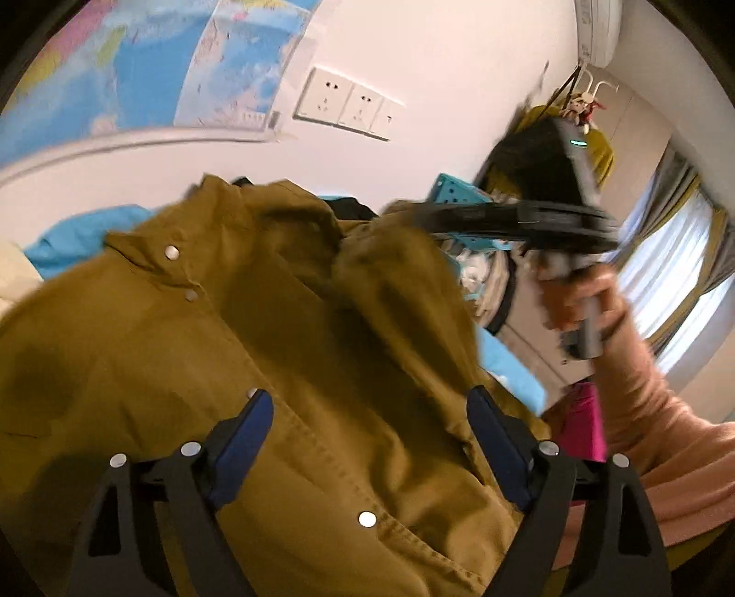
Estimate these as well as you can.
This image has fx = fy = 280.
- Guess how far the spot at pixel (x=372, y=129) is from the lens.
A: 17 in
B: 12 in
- A: 17 in
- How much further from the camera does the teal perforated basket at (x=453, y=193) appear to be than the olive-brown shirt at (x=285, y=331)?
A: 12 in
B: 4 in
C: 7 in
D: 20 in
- D: 20 in
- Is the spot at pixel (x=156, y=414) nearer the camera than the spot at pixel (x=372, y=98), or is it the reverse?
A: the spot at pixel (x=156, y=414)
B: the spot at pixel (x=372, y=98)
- A: the spot at pixel (x=156, y=414)
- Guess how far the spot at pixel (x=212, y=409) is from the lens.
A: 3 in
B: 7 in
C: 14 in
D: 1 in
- B: 7 in
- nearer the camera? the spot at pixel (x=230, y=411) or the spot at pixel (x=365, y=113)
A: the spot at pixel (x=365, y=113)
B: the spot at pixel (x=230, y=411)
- B: the spot at pixel (x=230, y=411)
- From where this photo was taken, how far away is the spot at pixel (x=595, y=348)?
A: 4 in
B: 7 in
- B: 7 in
